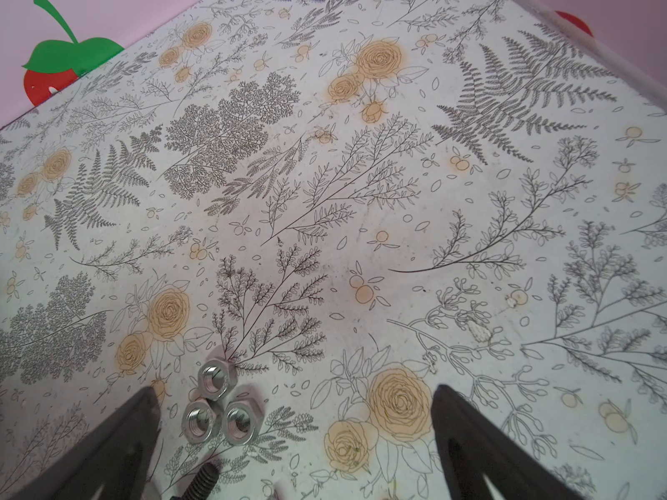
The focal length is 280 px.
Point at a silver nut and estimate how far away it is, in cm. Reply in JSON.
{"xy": [243, 417], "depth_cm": 19.0}
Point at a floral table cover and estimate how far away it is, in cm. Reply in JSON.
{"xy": [371, 198], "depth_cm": 22.2}
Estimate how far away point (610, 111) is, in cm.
19.8
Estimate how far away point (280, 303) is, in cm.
21.3
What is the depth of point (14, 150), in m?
0.355
